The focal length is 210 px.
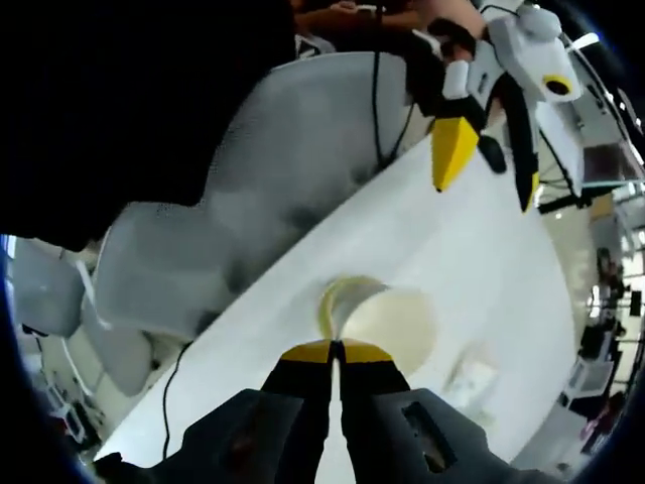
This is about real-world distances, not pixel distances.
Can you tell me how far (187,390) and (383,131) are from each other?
1.597ft

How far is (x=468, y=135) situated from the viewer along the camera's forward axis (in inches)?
3.89

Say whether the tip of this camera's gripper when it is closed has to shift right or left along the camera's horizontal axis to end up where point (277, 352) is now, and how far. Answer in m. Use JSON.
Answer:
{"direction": "left", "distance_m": 0.084}

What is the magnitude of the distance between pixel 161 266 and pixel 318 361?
0.194 metres

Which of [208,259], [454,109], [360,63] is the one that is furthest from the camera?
[208,259]

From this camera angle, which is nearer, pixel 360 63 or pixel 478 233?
pixel 360 63

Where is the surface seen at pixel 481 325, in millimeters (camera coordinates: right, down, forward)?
(263, 142, 296)

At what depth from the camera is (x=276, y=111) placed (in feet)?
0.568

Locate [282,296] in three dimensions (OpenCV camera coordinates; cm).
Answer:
(-6.4, 6.5, 25.9)

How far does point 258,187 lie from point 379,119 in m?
0.179

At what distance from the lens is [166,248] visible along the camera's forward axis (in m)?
0.169

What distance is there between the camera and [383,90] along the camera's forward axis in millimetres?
209

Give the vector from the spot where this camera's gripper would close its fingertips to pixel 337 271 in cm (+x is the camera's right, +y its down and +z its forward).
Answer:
(-0.7, -2.2, 14.6)

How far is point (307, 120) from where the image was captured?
20.1cm

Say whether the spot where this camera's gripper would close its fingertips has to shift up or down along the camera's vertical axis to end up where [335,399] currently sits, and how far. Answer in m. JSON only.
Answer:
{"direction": "down", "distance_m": 0.163}

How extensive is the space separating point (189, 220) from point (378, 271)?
237 mm

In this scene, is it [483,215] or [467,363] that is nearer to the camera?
[467,363]

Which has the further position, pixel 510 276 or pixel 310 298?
pixel 510 276

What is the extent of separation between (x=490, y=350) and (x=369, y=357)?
0.378 metres

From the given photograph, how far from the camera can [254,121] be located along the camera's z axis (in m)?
0.168

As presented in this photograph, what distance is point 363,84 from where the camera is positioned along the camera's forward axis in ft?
0.633

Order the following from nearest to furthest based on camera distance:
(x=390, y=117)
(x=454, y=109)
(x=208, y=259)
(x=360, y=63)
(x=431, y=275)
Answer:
(x=454, y=109)
(x=360, y=63)
(x=208, y=259)
(x=390, y=117)
(x=431, y=275)

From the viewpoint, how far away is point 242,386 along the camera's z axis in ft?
0.757

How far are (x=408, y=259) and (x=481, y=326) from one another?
200 mm

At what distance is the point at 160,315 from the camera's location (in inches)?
7.54

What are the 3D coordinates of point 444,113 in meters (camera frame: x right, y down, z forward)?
(0.073, -0.086, 0.106)

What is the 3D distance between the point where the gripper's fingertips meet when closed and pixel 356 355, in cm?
3.2
